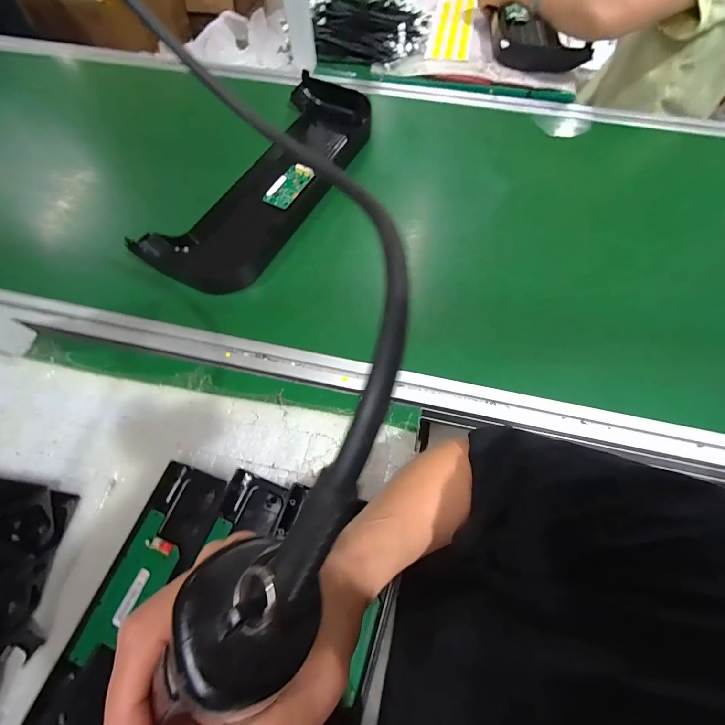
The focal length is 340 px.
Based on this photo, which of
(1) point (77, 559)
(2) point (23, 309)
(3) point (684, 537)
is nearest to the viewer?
(3) point (684, 537)

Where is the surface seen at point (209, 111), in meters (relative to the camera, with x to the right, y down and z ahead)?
(-0.275, -0.453, 0.614)

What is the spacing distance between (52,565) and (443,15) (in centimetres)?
122.8

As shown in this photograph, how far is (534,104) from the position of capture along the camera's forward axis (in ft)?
2.235

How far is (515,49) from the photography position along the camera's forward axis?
74.2cm

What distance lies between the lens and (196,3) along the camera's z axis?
1809 millimetres

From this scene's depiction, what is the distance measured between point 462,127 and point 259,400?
0.667 m

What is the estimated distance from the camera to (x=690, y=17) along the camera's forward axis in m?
0.585

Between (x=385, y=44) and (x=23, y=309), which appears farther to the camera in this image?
(x=385, y=44)

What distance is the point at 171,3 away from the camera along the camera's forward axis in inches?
66.38

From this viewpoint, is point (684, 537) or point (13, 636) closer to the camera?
point (684, 537)

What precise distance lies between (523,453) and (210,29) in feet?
5.152

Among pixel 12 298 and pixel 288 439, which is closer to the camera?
pixel 288 439

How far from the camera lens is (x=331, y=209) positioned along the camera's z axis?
0.585 meters

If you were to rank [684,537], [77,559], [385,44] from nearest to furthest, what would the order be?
[684,537] → [77,559] → [385,44]

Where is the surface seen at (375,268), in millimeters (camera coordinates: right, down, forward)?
(22, -165, 599)

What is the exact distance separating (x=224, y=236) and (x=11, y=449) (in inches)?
15.88

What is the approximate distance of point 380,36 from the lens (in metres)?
0.731

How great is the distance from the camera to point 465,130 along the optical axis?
688 millimetres

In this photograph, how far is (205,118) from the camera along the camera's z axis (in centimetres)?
61.2

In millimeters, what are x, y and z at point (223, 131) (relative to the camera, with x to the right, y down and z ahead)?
(-245, -408, 600)

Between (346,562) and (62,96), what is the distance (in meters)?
1.406

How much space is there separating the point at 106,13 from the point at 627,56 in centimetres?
198.0
